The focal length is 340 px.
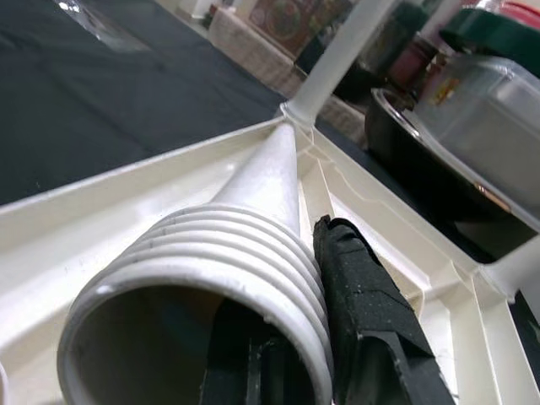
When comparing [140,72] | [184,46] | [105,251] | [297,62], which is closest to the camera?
[105,251]

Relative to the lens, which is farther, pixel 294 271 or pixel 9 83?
pixel 9 83

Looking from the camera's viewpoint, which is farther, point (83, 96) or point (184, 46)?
point (184, 46)

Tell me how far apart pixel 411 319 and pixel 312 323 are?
1.8 centimetres

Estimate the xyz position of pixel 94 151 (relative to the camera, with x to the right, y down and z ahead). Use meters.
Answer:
(-0.122, -0.033, 0.236)

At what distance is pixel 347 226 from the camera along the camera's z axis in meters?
0.091

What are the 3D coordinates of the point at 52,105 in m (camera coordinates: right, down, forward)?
(-0.159, -0.067, 0.246)

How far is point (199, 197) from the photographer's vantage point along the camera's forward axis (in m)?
0.233

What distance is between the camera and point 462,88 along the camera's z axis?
0.553 meters

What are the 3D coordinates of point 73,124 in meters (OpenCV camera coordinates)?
(-0.142, -0.053, 0.245)

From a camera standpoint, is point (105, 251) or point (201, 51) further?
point (201, 51)

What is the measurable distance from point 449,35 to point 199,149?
589mm

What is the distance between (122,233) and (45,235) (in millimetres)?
35

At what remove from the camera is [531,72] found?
47.4 cm

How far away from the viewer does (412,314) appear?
6.2 centimetres

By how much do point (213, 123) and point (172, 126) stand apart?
0.199ft

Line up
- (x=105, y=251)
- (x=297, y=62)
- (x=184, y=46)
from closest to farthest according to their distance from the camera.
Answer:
(x=105, y=251), (x=184, y=46), (x=297, y=62)

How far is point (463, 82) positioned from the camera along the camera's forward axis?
55.9 cm

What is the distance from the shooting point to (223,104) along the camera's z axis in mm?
419

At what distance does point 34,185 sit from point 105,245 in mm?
63

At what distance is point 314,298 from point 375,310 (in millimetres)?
11

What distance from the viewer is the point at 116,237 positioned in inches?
6.79

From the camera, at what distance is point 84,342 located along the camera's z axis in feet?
0.206
